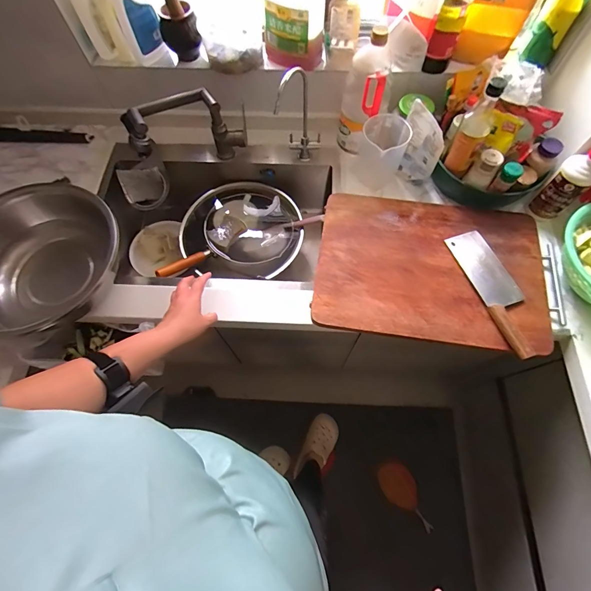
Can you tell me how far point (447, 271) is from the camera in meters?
0.73

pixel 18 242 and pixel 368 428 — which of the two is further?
pixel 368 428

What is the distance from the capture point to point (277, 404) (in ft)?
4.56

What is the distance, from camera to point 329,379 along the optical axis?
1435 mm

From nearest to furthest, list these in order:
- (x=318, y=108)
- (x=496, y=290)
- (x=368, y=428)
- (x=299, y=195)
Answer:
(x=496, y=290) < (x=318, y=108) < (x=299, y=195) < (x=368, y=428)

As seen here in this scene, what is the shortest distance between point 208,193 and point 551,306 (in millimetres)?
874

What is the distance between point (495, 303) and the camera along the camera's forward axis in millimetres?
692

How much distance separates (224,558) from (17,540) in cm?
11.5

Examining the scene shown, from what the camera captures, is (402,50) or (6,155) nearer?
(402,50)

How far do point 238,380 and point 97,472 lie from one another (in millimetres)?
1269

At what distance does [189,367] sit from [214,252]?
58.1 centimetres

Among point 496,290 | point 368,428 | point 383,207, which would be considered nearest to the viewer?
point 496,290

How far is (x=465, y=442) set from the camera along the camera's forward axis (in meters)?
1.21

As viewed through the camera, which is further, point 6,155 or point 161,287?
point 6,155

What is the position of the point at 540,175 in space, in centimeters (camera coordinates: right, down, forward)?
(55.8, -27.4, 76.5)

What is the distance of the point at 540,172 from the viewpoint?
2.481ft

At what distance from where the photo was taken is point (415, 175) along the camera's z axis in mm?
835

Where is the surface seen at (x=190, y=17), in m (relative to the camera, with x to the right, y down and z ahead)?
(-0.227, -0.601, 0.725)

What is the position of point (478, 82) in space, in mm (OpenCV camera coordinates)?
(416, -484, 764)

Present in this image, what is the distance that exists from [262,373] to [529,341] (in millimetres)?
1011

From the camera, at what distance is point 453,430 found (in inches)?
49.11

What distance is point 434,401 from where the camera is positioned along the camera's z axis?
1.30 meters

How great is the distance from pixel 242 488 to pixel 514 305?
662 millimetres
